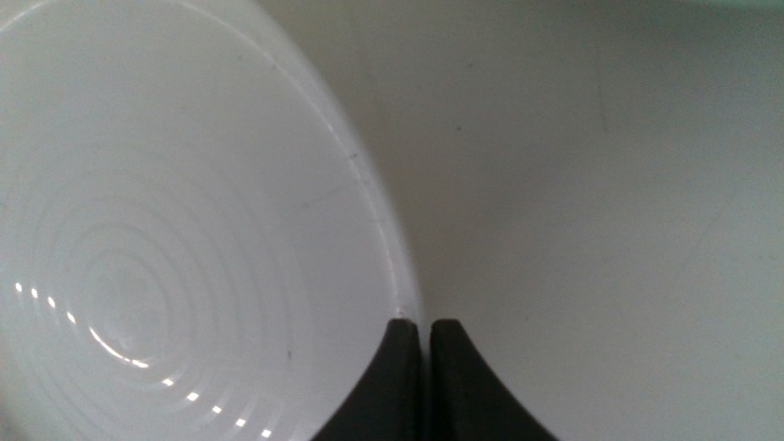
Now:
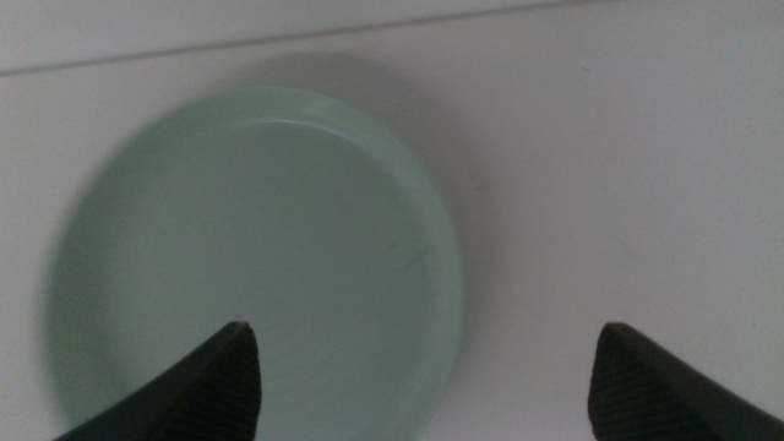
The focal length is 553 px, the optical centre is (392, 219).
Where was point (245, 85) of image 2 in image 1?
out of view
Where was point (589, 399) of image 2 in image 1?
on the gripper
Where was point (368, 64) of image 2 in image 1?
out of view
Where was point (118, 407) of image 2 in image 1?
on the gripper
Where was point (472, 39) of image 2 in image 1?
out of view
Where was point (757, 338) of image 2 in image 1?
out of view
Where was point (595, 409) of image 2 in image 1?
on the gripper
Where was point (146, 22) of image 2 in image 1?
out of view
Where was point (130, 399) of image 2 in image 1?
on the gripper
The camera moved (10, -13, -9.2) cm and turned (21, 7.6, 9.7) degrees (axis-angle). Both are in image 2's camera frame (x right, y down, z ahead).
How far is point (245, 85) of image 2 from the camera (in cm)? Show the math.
Match in image 1: out of view, so can't triangulate
Depth ≈ 28.0 cm
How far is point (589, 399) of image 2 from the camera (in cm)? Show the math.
Match in image 1: it moves with the camera, so can't triangulate
Depth ≈ 11.7 cm
